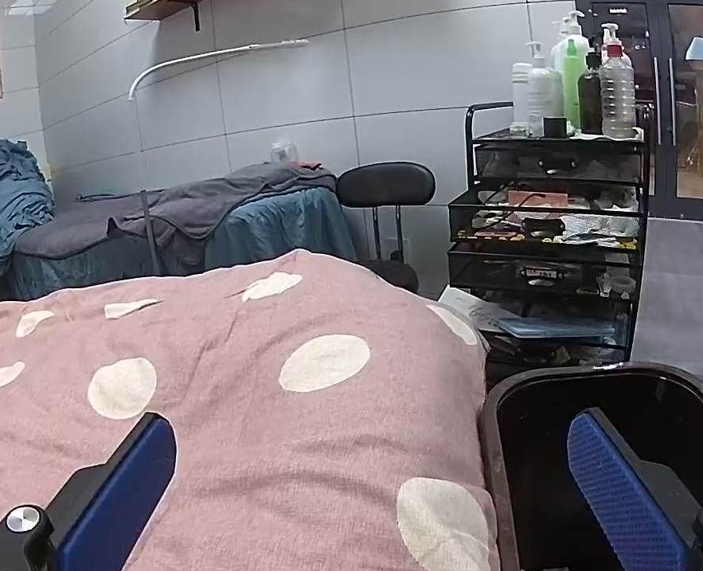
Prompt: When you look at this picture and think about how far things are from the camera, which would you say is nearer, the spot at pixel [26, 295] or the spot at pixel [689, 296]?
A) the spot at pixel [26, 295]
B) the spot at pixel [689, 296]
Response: A

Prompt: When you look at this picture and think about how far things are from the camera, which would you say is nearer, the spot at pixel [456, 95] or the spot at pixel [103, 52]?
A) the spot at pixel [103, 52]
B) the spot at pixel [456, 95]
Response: B

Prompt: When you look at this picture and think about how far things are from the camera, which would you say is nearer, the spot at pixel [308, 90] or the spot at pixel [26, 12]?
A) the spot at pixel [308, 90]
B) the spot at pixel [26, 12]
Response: A

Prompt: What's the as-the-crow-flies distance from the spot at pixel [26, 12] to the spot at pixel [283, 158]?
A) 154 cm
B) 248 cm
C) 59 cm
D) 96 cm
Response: B

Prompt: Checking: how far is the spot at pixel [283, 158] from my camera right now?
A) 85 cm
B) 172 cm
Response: B

